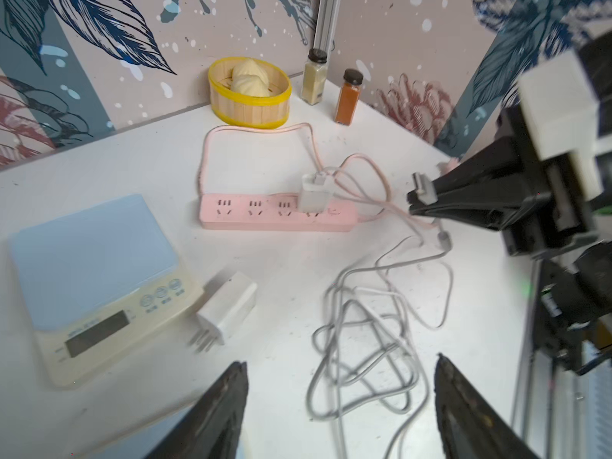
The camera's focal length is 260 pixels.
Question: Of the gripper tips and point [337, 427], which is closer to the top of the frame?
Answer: the gripper tips

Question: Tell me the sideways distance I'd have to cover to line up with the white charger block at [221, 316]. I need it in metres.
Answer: left 0.114 m

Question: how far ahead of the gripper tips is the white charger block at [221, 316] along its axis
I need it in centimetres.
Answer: about 12.8 cm

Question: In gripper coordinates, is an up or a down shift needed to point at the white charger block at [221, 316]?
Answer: down

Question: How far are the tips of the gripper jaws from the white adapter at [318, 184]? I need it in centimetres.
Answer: about 27.4 cm

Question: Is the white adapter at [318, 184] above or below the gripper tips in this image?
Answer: above

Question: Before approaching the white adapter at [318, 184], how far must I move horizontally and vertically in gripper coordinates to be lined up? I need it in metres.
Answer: left 0.023 m, down 0.024 m

